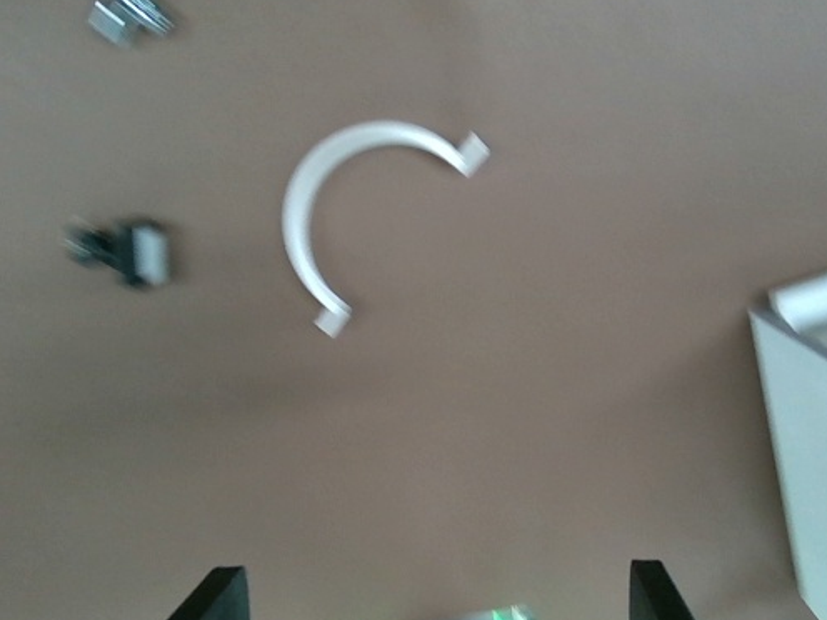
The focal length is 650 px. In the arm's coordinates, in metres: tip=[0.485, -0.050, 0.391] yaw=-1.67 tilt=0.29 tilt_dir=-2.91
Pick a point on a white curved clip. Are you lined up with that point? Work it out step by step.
White curved clip: pixel (365, 137)
Spot straight below the gripper: (421, 236)
Error right in the image ≈ -0.038 m
Error up in the image ≈ 0.081 m
Image right, in the arm's axes = (cos(yaw), sin(yaw)) = (cos(-1.67), sin(-1.67)) = (-0.099, -0.995)
Image up, in the arm's axes = (-sin(yaw), cos(yaw)) = (0.995, -0.099)
Move = error right × image right + error up × image up = -0.038 × (-0.099, -0.995) + 0.081 × (0.995, -0.099) = (0.084, 0.030) m
Target = tip + move = (0.485, -0.050) + (0.084, 0.030) = (0.569, -0.020) m
Distance to move = √(0.084² + 0.030²) = 0.089 m
Lined up (within 0.02 m)? 0.089 ≥ 0.02, so no
